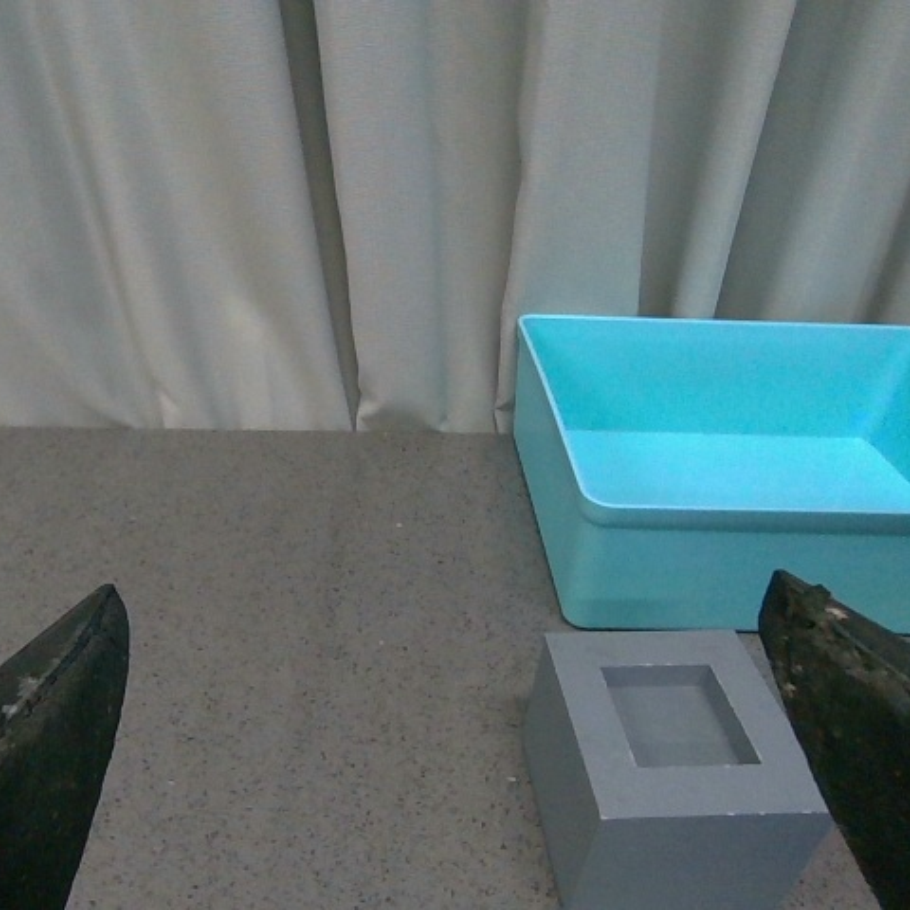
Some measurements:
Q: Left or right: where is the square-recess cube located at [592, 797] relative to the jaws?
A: right
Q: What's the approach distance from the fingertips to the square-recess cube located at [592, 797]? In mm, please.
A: 102
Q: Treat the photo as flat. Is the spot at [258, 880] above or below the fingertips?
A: below
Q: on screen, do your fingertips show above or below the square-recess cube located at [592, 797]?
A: above
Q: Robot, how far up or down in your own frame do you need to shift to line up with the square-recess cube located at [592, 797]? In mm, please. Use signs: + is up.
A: -180
